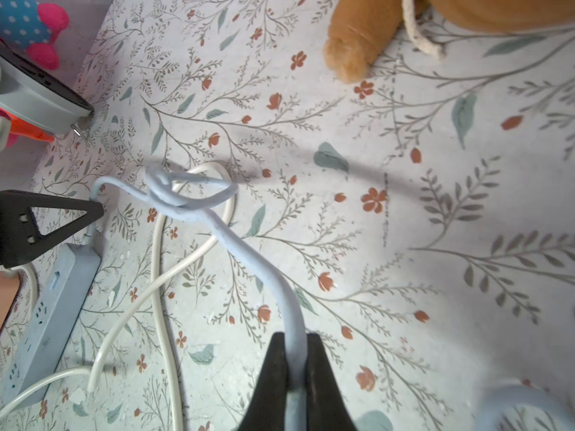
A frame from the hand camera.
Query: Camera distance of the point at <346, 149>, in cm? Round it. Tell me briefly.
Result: Maybe 18 cm.
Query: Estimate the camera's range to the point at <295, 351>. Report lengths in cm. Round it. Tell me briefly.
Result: I'd estimate 8 cm.
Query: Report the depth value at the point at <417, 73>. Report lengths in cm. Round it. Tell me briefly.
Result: It's about 16 cm away.
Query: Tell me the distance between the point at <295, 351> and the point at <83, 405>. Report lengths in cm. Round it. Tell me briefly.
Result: About 31 cm, straight-line.
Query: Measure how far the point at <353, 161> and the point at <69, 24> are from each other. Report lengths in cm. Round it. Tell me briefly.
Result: roughly 65 cm
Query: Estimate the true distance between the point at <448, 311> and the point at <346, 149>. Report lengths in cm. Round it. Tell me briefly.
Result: Around 12 cm.
